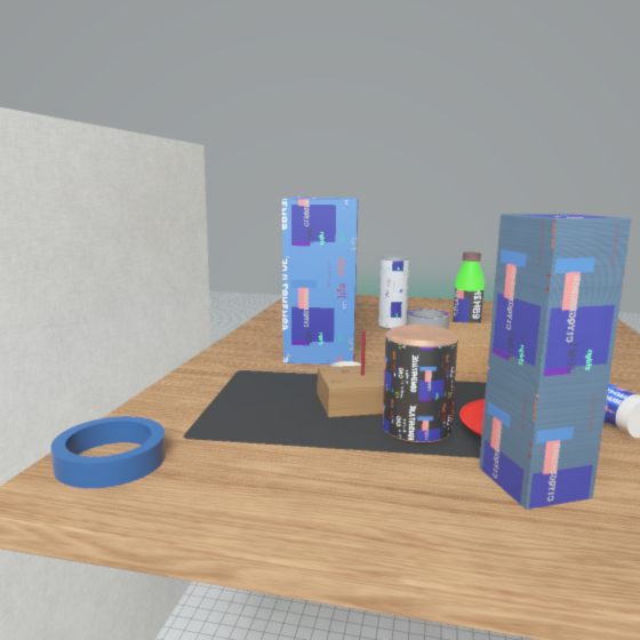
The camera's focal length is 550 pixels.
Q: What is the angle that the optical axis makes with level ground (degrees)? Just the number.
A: 13
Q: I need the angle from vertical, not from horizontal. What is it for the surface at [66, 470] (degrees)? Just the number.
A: 0
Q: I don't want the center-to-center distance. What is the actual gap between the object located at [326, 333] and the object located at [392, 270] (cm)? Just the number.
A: 7.2
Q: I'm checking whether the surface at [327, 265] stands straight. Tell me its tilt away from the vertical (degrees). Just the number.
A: 0
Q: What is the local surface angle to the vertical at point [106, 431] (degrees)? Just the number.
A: 0
